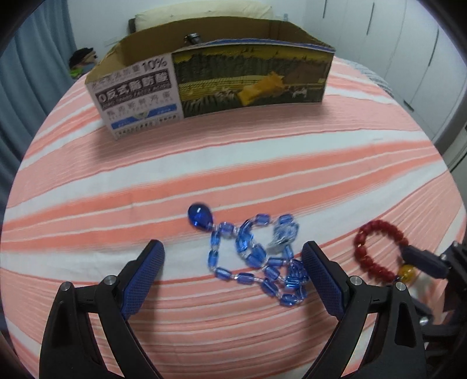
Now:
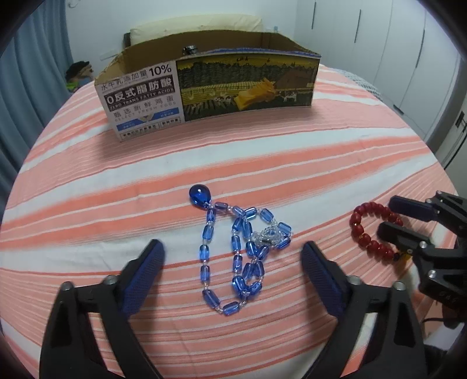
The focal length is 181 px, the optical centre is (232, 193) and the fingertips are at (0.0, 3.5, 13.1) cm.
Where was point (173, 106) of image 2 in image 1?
[170, 103]
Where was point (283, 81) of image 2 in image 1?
[293, 76]
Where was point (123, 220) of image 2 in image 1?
[117, 230]
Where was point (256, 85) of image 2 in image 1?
[263, 80]
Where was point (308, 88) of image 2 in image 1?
[319, 84]
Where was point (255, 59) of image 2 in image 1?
[262, 51]
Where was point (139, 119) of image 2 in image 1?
[134, 116]
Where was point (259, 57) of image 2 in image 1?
[266, 49]
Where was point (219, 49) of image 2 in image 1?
[222, 39]
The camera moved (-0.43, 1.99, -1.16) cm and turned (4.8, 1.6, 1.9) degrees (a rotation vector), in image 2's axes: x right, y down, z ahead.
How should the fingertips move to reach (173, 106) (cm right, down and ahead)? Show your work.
Match in image 1: (170, 103)
Lens distortion: noticeable, but triangulation still works here
Corrected for the turn = (170, 103) rotated by (-4.8, -1.6, -1.9) degrees = (164, 123)
Parallax in y = 123 − 106 = 17 px
Pixels from centre = 123 − 193 = -70 px
Depth = (focal length × move down − pixels from centre × move ahead) ÷ parallax = (181 × 1.99 − (-70) × (-1.16)) ÷ 17 = (360.19 − 81.2) ÷ 17 = 278.99 ÷ 17 = 16.4 cm
Right of the camera ≈ -6.1 cm
Down from the camera ≈ -8.9 cm
Offset = (right, down, depth) − fingertips = (-6.1, -8.9, 16.4) − (0.0, 3.5, 13.1) = (-6.1, -12.4, 3.3) cm
Would closing now pinch that exact spot? no
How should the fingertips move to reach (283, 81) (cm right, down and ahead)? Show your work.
Match in image 1: (293, 76)
Lens distortion: too large to triangulate
Depth by eye ≈ 18.5 cm
Right of the camera ≈ 6.3 cm
Down from the camera ≈ -13.8 cm
Offset = (right, down, depth) − fingertips = (6.3, -13.8, 18.5) − (0.0, 3.5, 13.1) = (6.3, -17.3, 5.4) cm
Would closing now pinch that exact spot? no
